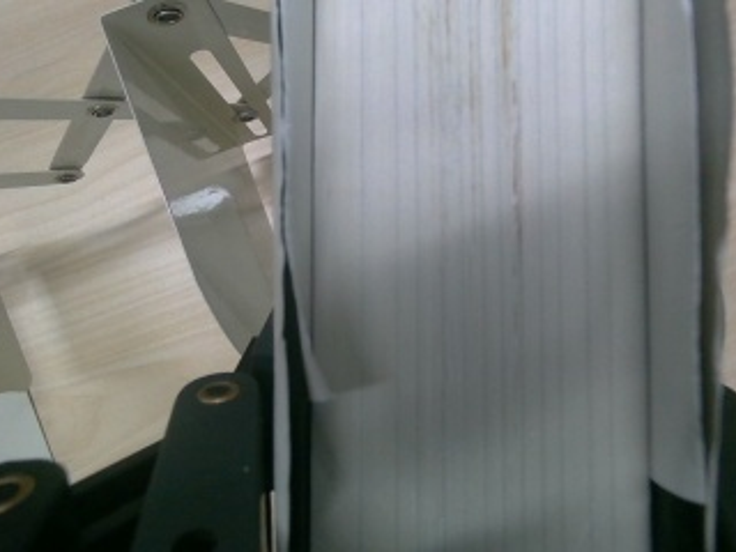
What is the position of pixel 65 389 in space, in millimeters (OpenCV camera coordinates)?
(-163, 61, 270)

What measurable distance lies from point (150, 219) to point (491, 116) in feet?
0.801

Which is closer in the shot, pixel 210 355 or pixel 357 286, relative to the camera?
pixel 357 286

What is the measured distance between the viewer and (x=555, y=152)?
65 millimetres

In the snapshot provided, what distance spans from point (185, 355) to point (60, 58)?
0.173m

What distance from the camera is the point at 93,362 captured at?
0.270m

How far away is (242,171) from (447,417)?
0.220 metres

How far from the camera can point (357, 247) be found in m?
0.068

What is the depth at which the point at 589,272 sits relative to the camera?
0.210ft

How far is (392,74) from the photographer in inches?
2.67

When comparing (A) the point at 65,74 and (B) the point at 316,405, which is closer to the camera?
(B) the point at 316,405

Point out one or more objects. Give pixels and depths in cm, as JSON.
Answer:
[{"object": "lattice strips", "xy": [86, 109], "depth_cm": 15.7}, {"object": "book", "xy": [500, 277], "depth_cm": 6.6}]

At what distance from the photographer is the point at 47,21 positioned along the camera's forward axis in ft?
0.881

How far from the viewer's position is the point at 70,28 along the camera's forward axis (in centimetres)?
26.9

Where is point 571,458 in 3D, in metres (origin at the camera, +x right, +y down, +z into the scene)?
(0.027, 0.024, 0.064)

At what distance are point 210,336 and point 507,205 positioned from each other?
235 mm

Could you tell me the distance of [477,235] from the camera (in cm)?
6.6
